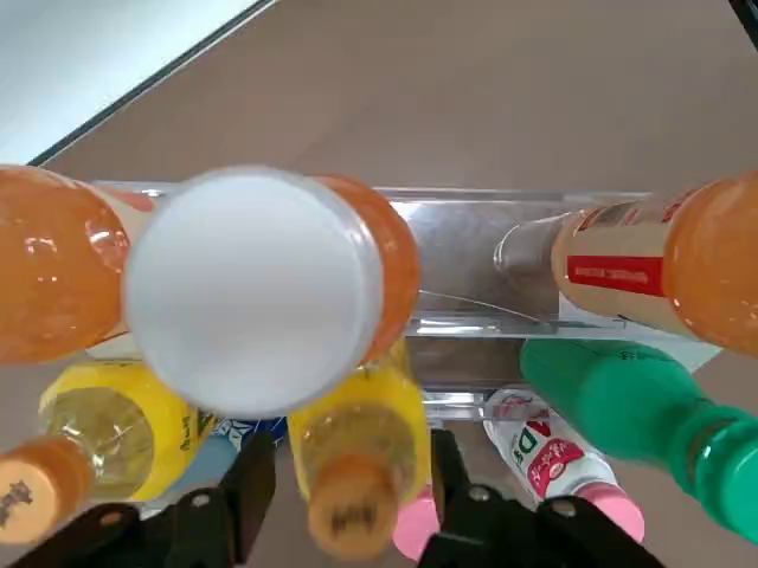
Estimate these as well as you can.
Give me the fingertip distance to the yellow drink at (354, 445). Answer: Roughly 1.3 centimetres.
